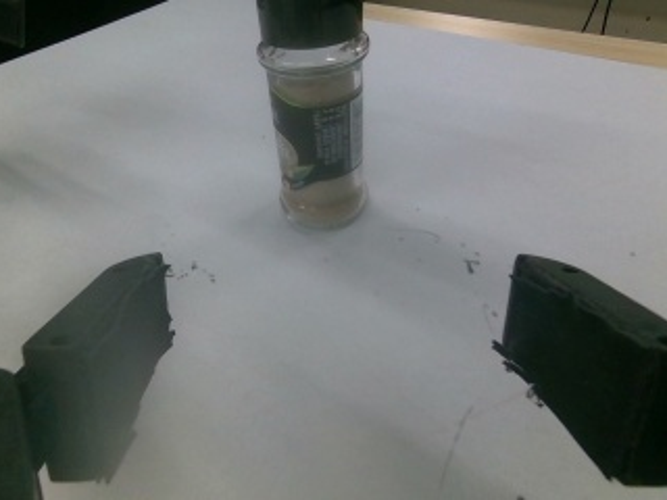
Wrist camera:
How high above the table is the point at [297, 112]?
5.9 cm
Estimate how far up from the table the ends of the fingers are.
5.6 cm
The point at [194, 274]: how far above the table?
0.0 cm
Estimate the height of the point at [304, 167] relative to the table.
3.4 cm
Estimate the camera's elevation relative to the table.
13.9 cm
